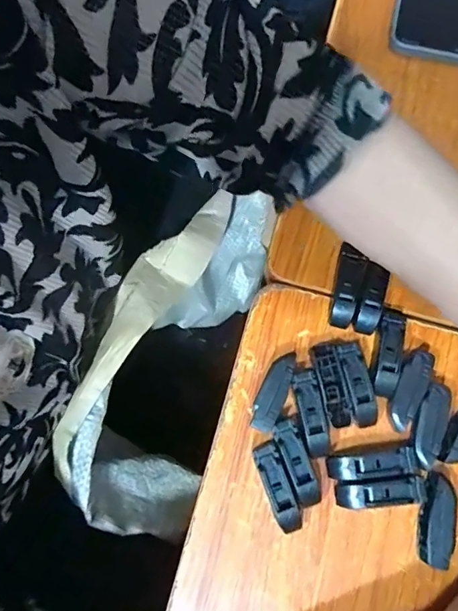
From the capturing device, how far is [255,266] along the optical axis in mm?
525

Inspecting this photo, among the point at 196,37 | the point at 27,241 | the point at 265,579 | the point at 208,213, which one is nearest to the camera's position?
the point at 196,37

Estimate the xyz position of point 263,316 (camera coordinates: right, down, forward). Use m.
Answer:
(0.025, 0.008, 0.332)

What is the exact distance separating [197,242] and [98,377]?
137 mm

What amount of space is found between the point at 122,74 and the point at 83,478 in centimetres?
27.4

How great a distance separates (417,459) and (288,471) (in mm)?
83

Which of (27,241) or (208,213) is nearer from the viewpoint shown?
(27,241)

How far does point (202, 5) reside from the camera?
0.20 meters

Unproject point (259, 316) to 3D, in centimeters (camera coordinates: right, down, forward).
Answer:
(2.1, 0.8, 33.2)

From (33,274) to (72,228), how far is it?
46 millimetres

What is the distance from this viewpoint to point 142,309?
0.36 meters

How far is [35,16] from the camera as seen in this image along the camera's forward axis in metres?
0.18

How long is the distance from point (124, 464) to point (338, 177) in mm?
296

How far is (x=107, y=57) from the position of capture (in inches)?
7.84

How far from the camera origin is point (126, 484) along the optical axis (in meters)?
0.40

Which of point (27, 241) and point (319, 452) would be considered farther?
point (319, 452)

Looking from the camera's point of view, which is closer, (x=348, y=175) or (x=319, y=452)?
(x=348, y=175)

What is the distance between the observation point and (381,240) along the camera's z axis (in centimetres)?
27.7

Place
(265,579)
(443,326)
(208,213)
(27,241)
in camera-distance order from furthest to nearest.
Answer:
(208,213)
(443,326)
(265,579)
(27,241)

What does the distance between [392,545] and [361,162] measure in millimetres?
236

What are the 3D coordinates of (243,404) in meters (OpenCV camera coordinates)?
(0.010, 0.067, 0.318)

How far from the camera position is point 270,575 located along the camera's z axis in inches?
11.51

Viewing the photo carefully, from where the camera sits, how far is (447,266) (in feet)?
0.85
